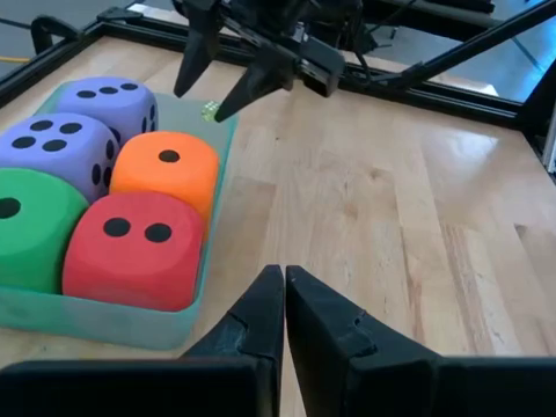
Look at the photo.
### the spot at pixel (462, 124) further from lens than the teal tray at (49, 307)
Yes.

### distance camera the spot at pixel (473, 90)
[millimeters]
Approx. 692 mm.

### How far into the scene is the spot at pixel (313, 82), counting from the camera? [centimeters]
Approx. 35.1 cm.

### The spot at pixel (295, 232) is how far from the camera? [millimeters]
Approx. 374 mm.

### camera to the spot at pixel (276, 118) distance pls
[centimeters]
Approx. 52.3 cm.

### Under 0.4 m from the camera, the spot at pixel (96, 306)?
Yes.

